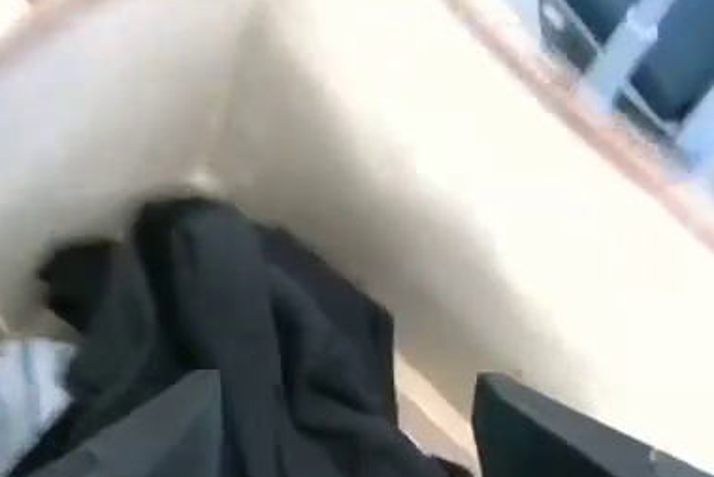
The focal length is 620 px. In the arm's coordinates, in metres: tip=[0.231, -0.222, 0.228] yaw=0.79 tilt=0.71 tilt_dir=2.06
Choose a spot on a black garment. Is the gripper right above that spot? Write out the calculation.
Black garment: at (257, 321)
Spot straight below the gripper: (275, 437)
Offset right in the picture: about -0.006 m
Offset up in the picture: about 0.030 m
Picture right, in the arm's axes = (cos(yaw), sin(yaw)) = (cos(0.79), sin(0.79)) = (0.704, 0.710)
Picture up, in the arm's axes = (-sin(yaw), cos(yaw)) = (-0.710, 0.704)
Move = offset right * picture right + offset up * picture up = -0.006 * (0.704, 0.710) + 0.030 * (-0.710, 0.704) = (-0.026, 0.017) m
New position = tip + move = (0.231, -0.222) + (-0.026, 0.017) = (0.205, -0.205) m
Length of the move = sqrt((-0.026)^2 + 0.017^2) = 0.031 m
Lined up (within 0.02 m)? 0.031 >= 0.02, so no
